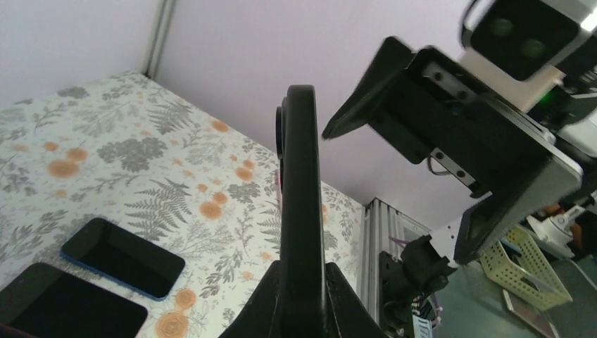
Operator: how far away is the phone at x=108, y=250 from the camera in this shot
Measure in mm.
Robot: 409 millimeters from the camera.
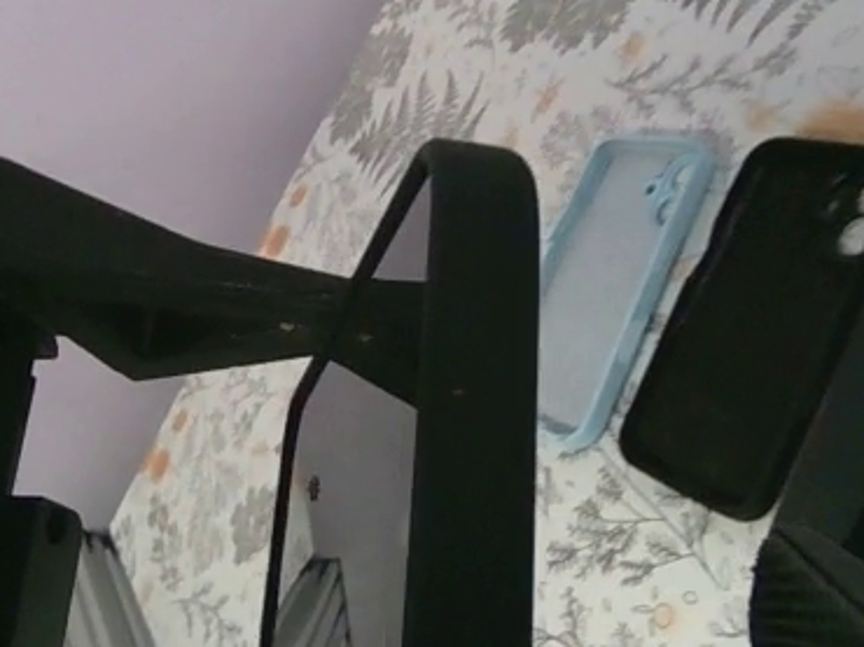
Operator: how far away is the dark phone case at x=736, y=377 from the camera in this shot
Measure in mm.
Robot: 393 millimeters from the camera.
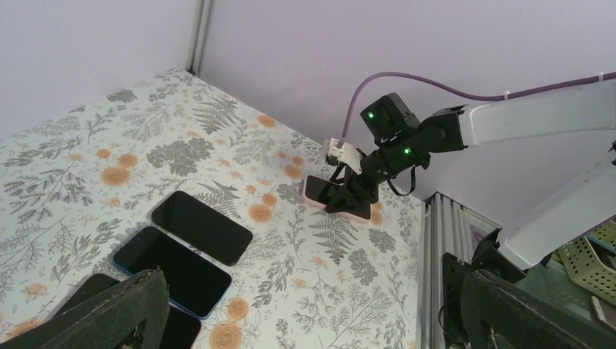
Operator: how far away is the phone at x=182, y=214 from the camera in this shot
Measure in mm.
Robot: 484 millimeters from the camera.
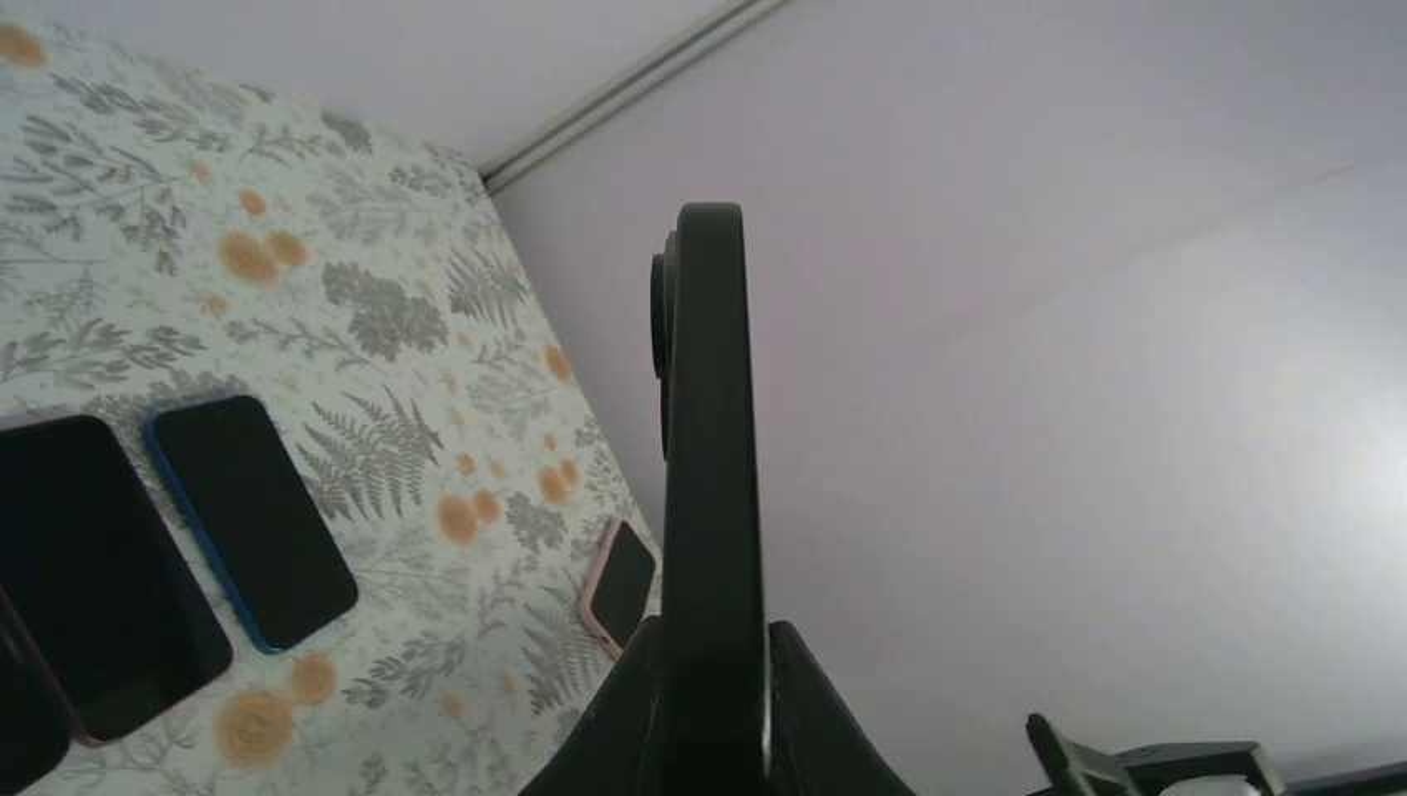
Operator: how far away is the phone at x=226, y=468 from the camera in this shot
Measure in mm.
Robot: 404 millimeters from the camera.
